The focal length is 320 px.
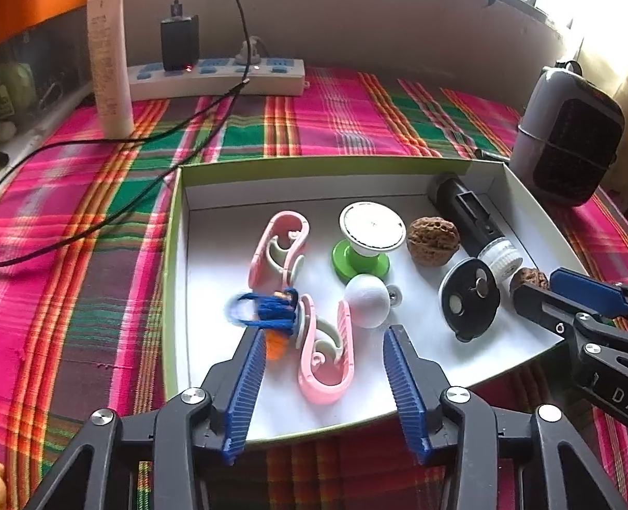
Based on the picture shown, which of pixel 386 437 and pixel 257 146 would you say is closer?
pixel 386 437

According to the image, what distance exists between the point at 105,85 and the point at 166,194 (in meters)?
0.13

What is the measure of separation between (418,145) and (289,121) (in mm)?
126

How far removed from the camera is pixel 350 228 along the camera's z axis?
0.15 m

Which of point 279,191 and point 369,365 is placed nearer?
point 369,365

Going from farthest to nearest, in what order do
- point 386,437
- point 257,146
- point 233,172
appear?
point 257,146
point 233,172
point 386,437

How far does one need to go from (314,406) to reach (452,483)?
0.284ft

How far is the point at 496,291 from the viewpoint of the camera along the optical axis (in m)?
0.15

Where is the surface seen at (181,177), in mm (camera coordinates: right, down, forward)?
(-77, -44, 169)

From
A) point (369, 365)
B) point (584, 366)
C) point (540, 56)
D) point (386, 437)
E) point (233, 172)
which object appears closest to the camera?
point (584, 366)

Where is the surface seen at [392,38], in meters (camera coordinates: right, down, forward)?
(0.126, -0.355, 0.425)

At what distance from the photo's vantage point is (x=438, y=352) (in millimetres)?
151

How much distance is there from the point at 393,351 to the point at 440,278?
9.5 centimetres

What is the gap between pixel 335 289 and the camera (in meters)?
0.17

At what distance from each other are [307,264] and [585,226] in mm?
310

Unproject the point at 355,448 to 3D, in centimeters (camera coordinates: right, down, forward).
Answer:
(1.7, 8.2, 11.7)

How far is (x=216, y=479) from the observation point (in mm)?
103

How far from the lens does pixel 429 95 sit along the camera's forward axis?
405 mm

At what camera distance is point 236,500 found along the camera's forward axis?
98mm

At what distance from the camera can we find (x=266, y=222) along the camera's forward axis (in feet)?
0.63

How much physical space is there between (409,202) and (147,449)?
0.21 m

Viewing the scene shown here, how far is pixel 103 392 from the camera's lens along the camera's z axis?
0.385 ft

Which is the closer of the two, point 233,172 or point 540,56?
point 233,172
